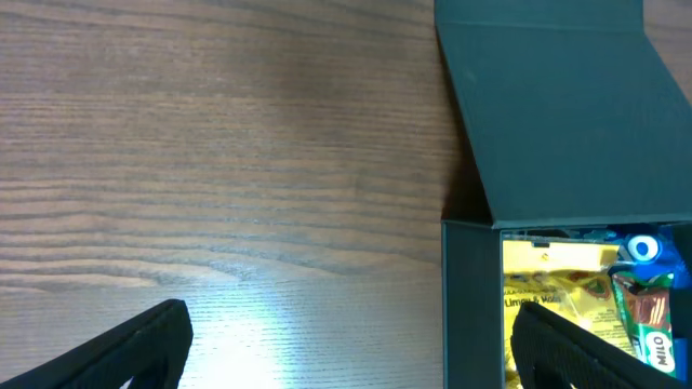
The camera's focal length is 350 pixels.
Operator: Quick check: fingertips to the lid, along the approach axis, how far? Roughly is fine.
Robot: 8 in
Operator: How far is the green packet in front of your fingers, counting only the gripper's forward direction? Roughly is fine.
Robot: 4 in
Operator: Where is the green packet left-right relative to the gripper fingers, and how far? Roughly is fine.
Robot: 8 in right
